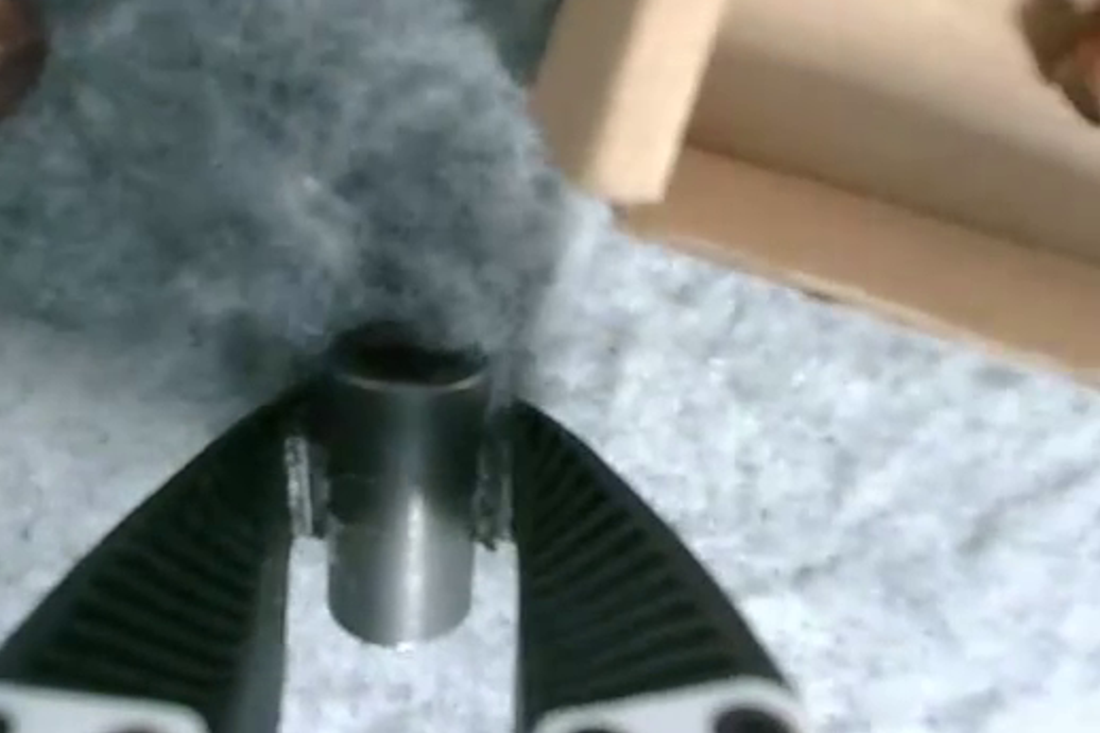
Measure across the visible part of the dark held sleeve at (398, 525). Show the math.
Real size ≈ 3.4 cm
Opposite edges: (398, 336), (398, 644)
Size in pixels = 644 - 336 = 308 px
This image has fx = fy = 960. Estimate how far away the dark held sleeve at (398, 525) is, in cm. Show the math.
Depth = focal length * real size / size in pixels = 960 * 3.4 / 308 = 10.6 cm
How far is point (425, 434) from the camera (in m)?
0.102
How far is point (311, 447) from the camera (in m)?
0.112
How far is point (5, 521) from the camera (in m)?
0.121
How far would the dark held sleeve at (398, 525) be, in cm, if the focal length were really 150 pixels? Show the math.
Depth = focal length * real size / size in pixels = 150 * 3.4 / 308 = 1.7 cm
